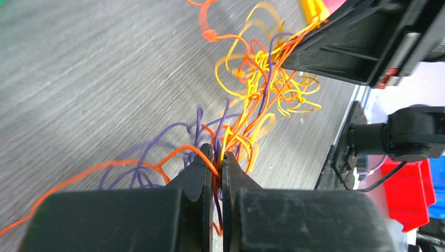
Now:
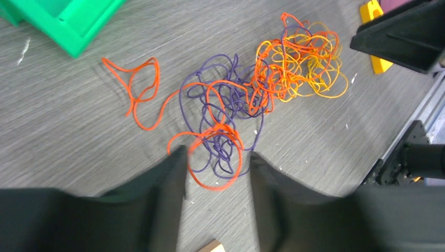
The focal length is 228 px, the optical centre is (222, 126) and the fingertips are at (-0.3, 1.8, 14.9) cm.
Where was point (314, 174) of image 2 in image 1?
[279, 178]
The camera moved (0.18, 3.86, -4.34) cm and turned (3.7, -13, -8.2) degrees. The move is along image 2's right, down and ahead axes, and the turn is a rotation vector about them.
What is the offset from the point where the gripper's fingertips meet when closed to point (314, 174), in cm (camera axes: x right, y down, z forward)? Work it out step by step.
Match in image 1: (279, 178)
Lens distortion: small
Corrected for the turn = (279, 178) rotated by (-3.7, 13, 8.2) degrees = (330, 211)
Shift in y = 211 - 174 = 37 px
Pixels from centre = 211 - 126 = 85 px
Depth = (focal length * move down - pixels from centre * move ahead) / shift = (228 * 3.86 - 85 * (-4.34)) / 37 = (880.08 - (-368.9)) / 37 = 1248.98 / 37 = 33.8 cm
Right of the camera: about 13.8 cm
Down from the camera: about 7.1 cm
From the fingertips = (right, down, depth) - fingertips = (13.8, 7.1, 33.8) - (-0.3, 1.8, 14.9) = (14.1, 5.3, 18.9) cm
Would closing now pinch that exact spot? no
